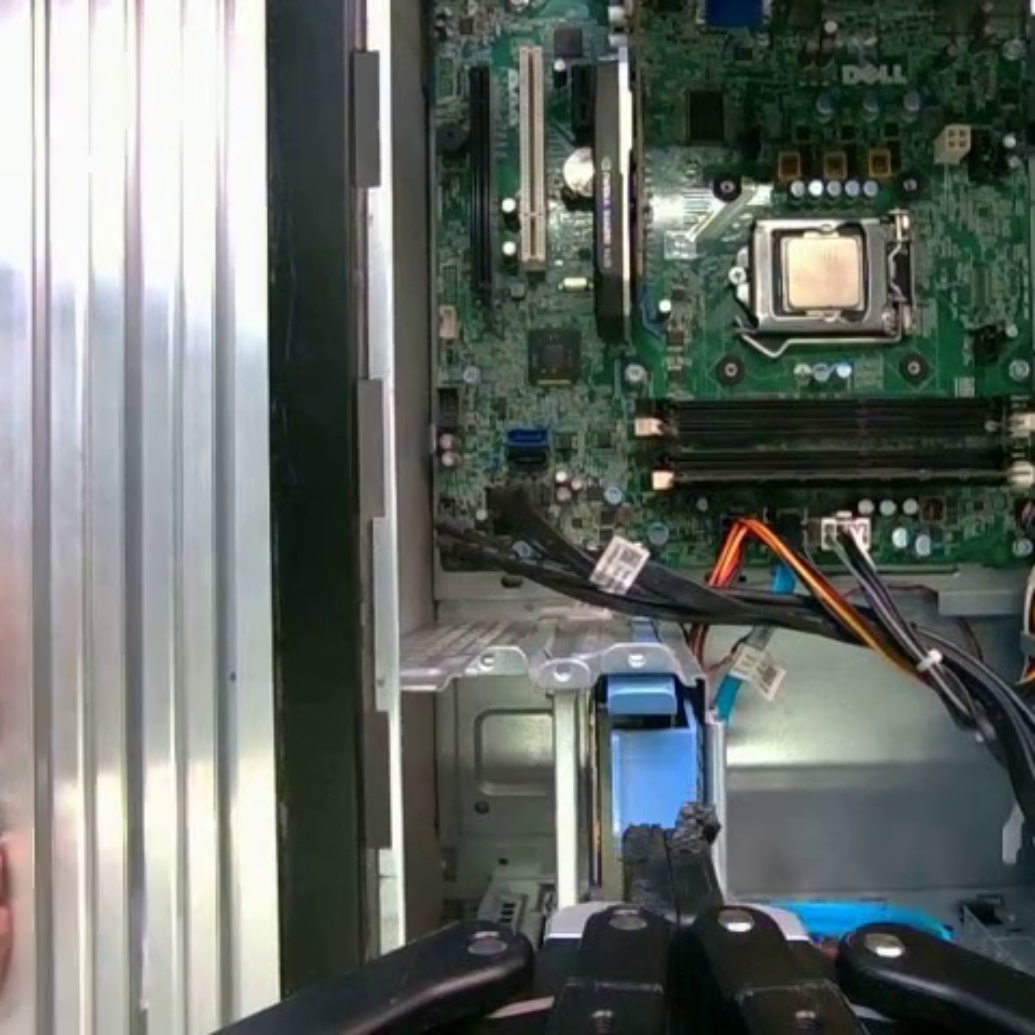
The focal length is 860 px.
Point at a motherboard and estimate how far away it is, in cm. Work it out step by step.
Position in the image: (732, 227)
Edges: (436, 284), (1031, 284)
Size in pixels = 1031 - 436 = 595 px
True size ~ 24.4 cm
Distance = focal length * true size / size in pixels = 860 * 24.4 / 595 = 35.3 cm
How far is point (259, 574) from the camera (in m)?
0.363
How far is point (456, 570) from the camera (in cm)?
35.1
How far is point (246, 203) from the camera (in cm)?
36.3
